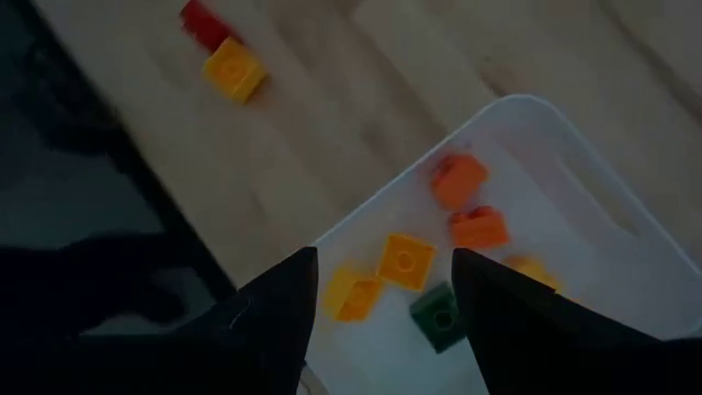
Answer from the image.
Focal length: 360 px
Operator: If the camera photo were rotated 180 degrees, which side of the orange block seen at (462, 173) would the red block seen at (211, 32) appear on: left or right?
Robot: Right.
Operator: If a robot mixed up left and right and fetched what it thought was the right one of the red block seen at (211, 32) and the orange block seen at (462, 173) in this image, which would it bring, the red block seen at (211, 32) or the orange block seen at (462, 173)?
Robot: The red block.
